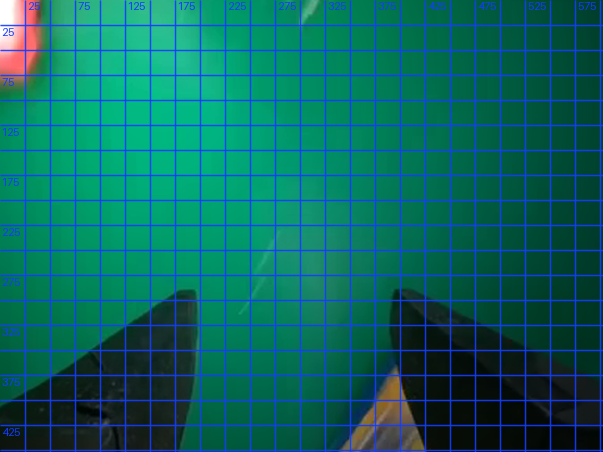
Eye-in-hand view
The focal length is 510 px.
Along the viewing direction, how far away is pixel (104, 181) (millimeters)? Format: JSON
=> {"answer_mm": 262}
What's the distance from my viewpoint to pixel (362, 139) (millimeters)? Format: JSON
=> {"answer_mm": 222}
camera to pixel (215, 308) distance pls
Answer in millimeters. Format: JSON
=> {"answer_mm": 232}
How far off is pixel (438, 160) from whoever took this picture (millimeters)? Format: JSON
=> {"answer_mm": 211}
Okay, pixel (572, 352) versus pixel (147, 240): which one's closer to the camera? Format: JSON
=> {"answer": "pixel (572, 352)"}
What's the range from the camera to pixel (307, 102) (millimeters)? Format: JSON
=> {"answer_mm": 232}
